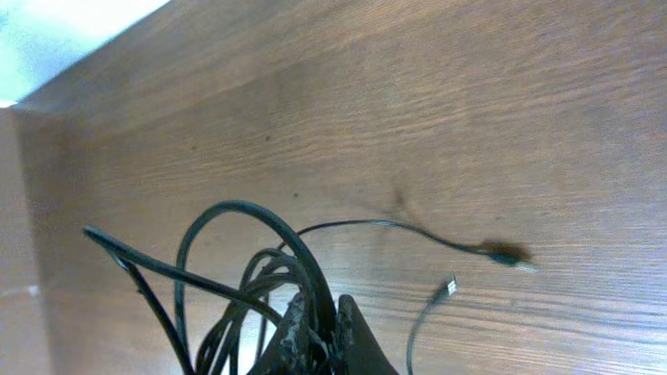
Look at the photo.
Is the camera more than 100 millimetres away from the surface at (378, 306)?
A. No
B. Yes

B

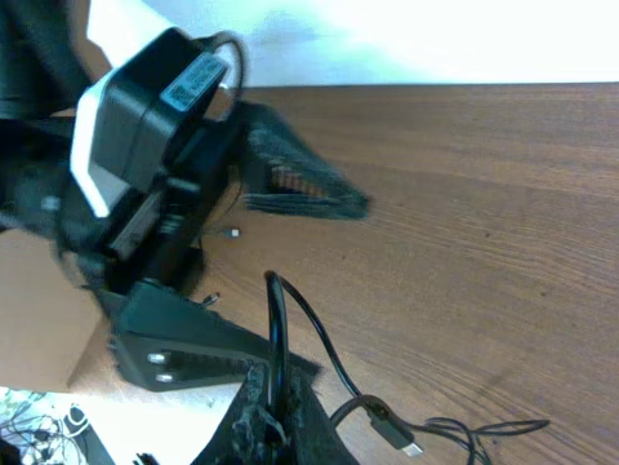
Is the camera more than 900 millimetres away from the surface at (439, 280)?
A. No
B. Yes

A

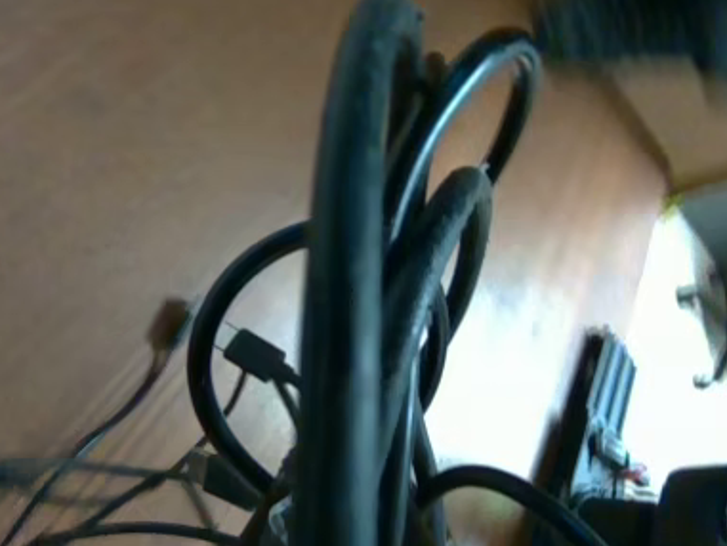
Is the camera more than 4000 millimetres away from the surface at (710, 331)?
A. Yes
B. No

B

